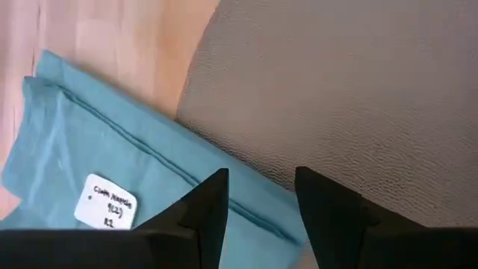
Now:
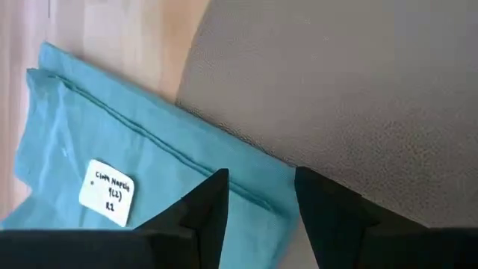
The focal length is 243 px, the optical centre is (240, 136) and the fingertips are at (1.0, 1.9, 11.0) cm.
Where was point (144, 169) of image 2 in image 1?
[148, 186]
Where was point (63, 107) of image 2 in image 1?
[61, 118]
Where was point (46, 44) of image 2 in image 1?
[47, 52]
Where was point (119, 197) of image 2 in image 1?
[119, 214]
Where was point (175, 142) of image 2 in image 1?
[180, 161]
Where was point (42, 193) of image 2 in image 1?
[33, 205]
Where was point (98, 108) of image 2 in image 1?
[100, 121]
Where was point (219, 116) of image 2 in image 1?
[219, 133]
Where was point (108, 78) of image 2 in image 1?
[109, 90]
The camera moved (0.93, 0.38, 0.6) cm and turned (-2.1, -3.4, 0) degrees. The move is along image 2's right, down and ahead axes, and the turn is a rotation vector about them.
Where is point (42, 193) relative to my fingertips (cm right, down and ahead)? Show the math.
In image 1: (33, 205)
Lens distortion: small
Corrected for the turn = (33, 205) rotated by (2.1, 3.4, 0) degrees = (58, 193)
Parallax in x = 58 - 42 = 16 px
Pixels from centre = 58 - 240 = -182 px
Depth = (focal length * move right - pixels from centre * move ahead) / parallax = (243 * 0.93 - (-182) * 0.6) / 16 = (225.99 - (-109.2)) / 16 = 335.19 / 16 = 20.9 cm
Right of the camera ~ -17.3 cm
Down from the camera ~ 4.9 cm
From the fingertips = (right, down, depth) - fingertips = (-17.3, 4.9, 20.9) - (1.0, 1.9, 11.0) = (-18.3, 3.0, 9.9) cm
Between the fingers? no
